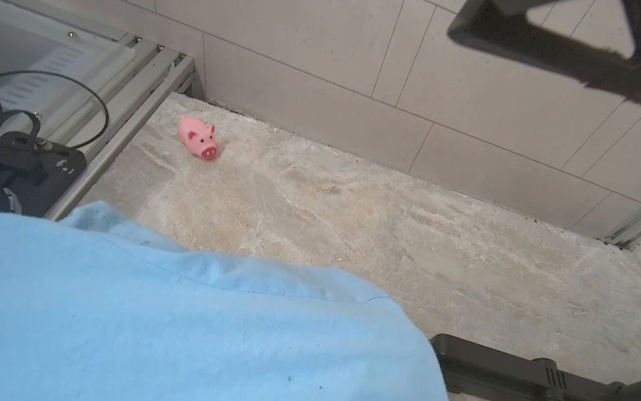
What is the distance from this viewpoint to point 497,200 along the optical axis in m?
0.550

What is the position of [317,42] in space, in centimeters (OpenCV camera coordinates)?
(-0.1, -19.0, 47.8)

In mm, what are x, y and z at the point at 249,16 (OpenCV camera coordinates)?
(-89, -216, 482)

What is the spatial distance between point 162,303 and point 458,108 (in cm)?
45.4

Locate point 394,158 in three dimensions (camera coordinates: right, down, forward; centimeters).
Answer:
(12.2, -5.9, 55.1)

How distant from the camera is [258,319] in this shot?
0.146 meters

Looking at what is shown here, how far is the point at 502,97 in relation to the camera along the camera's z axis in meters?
0.459

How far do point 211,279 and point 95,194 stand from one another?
265 millimetres

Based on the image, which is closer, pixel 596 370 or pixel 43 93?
pixel 596 370

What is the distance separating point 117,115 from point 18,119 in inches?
3.38

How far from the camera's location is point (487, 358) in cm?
27.4

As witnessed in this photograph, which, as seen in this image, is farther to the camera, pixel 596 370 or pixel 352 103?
pixel 352 103

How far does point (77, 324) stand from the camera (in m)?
0.140

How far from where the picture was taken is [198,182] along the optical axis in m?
0.394

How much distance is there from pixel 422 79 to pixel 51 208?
436 millimetres

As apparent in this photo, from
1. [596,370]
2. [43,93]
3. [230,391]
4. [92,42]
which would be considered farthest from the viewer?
[92,42]

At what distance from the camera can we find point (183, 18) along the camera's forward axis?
0.505 m

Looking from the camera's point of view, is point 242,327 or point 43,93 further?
point 43,93

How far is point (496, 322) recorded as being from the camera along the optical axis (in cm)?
35.1

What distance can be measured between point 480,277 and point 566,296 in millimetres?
128

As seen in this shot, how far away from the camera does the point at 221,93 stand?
55.8cm

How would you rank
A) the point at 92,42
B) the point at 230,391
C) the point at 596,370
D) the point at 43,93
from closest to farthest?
the point at 230,391, the point at 596,370, the point at 43,93, the point at 92,42

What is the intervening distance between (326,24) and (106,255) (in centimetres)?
39.5
